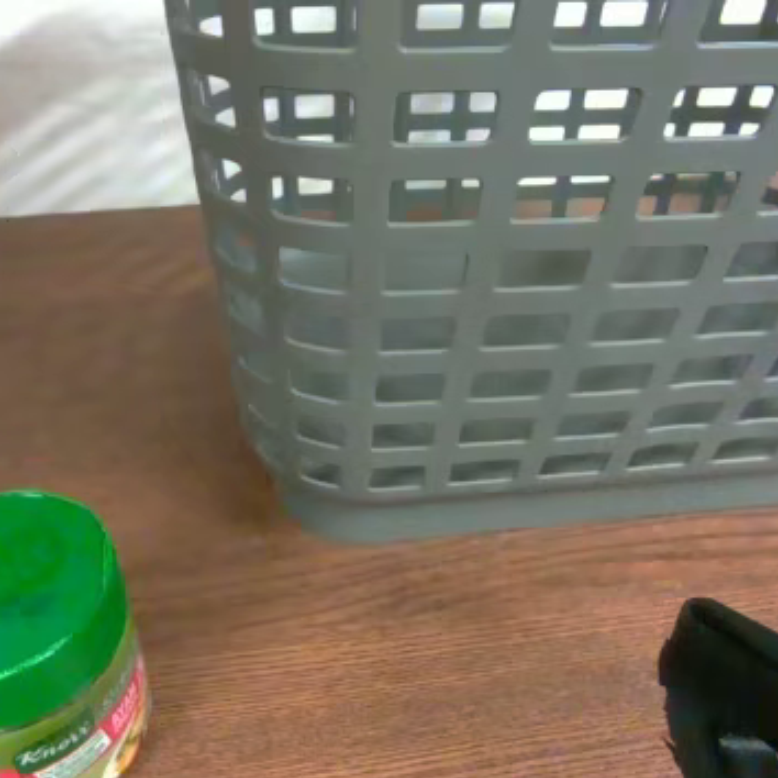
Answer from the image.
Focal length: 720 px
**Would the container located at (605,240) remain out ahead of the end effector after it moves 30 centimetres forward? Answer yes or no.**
no

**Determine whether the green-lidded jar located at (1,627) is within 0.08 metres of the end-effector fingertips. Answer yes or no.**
no

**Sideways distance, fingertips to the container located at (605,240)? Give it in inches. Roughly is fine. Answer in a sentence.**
The arm's lateral step to align the jaws with the container located at (605,240) is 3 inches right.

